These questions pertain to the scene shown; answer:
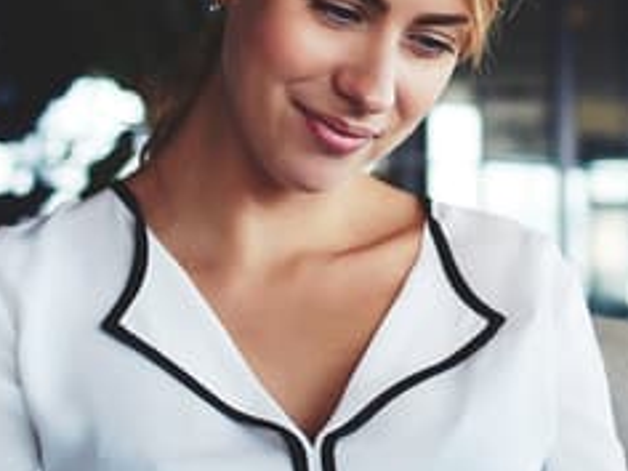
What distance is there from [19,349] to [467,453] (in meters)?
0.29

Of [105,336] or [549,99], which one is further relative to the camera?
[549,99]

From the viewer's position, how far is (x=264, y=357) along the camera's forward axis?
1.28m

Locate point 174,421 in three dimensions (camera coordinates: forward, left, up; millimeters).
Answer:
(1203, 85, -115)

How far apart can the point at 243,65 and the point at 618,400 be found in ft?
1.86

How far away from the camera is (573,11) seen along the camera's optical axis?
922cm

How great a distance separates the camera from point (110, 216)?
1.33m

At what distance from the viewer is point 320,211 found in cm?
137

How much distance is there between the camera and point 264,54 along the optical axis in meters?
1.27

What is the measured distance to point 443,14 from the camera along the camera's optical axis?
1.27 m

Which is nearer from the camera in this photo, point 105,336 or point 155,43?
point 105,336

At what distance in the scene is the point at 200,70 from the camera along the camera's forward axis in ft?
4.69

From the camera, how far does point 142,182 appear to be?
4.52 feet

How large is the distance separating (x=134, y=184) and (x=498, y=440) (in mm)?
320

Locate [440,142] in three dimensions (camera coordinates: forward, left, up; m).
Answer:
(8.55, -0.56, 0.41)

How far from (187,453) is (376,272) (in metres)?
0.23

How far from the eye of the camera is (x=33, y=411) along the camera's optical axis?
1.23m

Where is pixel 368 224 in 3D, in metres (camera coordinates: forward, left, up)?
(1.40, -0.04, 0.01)

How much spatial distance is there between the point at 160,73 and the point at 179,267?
0.92 ft

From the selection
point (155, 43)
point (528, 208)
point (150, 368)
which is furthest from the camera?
point (528, 208)

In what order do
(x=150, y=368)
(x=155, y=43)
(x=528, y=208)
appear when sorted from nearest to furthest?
(x=150, y=368)
(x=155, y=43)
(x=528, y=208)

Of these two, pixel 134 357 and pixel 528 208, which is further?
pixel 528 208

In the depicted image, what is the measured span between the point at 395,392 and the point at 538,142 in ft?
25.9
